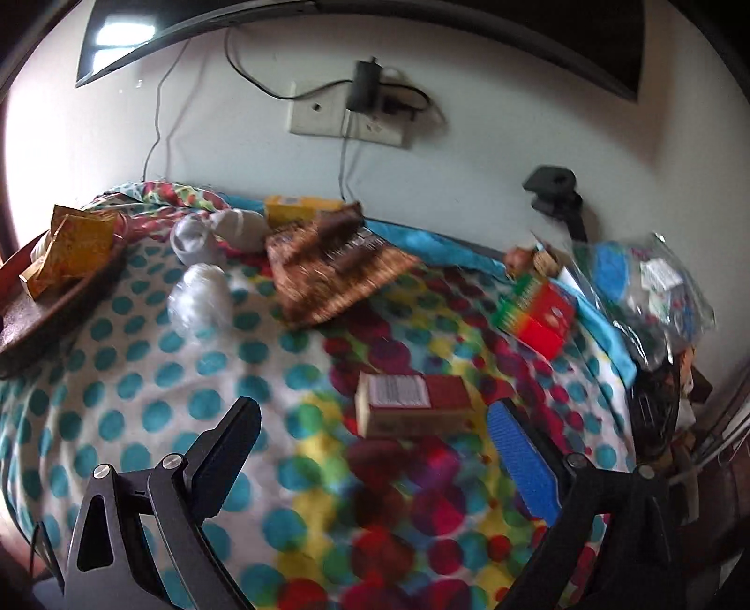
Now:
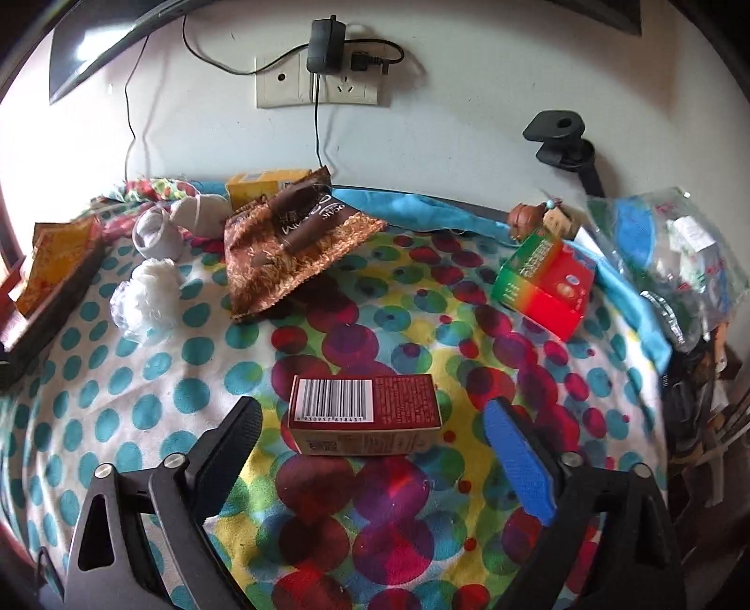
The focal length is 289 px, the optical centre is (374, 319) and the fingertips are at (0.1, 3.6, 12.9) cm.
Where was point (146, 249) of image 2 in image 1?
[186, 253]
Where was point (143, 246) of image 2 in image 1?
[183, 249]
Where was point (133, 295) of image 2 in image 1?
[190, 295]
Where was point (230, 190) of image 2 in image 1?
[268, 209]
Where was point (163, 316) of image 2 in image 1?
[224, 319]
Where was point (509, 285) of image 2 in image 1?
[507, 313]
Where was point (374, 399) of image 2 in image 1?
[428, 390]
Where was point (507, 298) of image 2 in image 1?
[505, 324]
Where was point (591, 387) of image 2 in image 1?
[570, 395]
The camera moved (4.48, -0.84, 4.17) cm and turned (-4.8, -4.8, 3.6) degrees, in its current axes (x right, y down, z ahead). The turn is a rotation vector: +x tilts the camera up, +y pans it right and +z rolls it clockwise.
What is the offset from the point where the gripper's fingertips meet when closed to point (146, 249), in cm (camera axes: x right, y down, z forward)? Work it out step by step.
Match in image 1: (186, 253)
Lens distortion: too large to triangulate
Estimated depth ~ 19.9 cm
Right of the camera ~ -21.0 cm
Down from the camera ~ -6.4 cm
From the fingertips = (right, down, depth) - fingertips = (-21.0, -6.4, 19.9) - (0.1, 3.6, 12.9) = (-21.1, -10.0, 7.0) cm
Between the fingers? no
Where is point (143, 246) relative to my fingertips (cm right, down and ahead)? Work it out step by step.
Match in image 1: (183, 249)
Lens distortion: too large to triangulate
Estimated depth ~ 20.4 cm
Right of the camera ~ -22.0 cm
Down from the camera ~ -7.0 cm
From the fingertips = (right, down, depth) - fingertips = (-22.0, -7.0, 20.4) - (0.1, 3.6, 12.9) = (-22.1, -10.6, 7.5) cm
Between the fingers? no
